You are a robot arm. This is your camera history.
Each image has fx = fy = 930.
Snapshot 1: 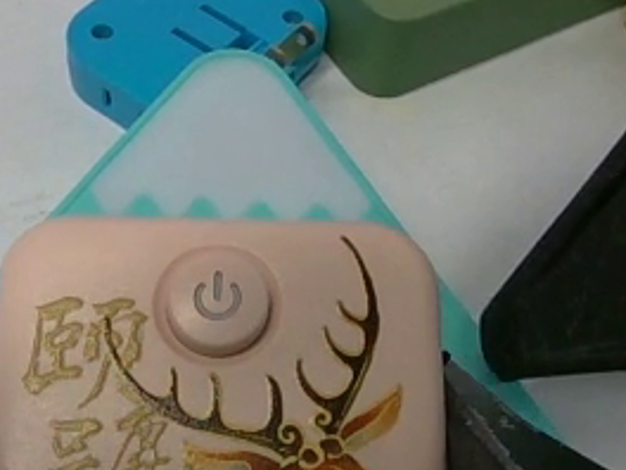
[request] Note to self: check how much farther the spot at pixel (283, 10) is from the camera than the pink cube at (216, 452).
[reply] 15.7cm
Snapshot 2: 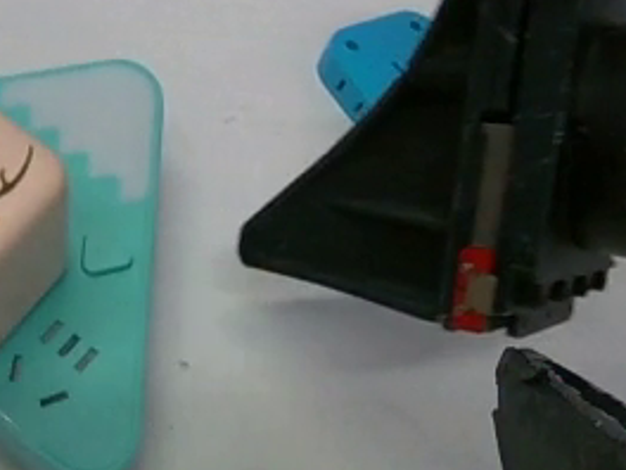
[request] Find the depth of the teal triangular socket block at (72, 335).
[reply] 25.7cm
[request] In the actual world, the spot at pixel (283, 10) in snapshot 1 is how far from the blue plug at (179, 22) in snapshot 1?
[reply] 3.0cm
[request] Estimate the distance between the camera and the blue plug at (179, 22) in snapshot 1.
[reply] 25.6cm
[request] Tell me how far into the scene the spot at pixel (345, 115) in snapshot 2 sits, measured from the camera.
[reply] 39.8cm
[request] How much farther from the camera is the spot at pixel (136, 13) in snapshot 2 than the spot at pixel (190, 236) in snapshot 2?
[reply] 5.1cm
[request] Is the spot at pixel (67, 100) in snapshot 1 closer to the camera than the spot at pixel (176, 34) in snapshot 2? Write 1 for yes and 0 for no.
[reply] 1
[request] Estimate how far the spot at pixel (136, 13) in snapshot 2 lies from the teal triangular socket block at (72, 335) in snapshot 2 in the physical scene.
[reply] 17.6cm
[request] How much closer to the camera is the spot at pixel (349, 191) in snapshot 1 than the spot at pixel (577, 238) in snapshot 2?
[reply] 3.3cm
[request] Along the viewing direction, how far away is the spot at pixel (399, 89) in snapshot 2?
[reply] 24.3cm
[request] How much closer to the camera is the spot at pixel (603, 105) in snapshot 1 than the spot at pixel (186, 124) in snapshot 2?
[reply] 7.9cm
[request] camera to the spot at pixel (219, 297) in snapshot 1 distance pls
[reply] 11.2cm
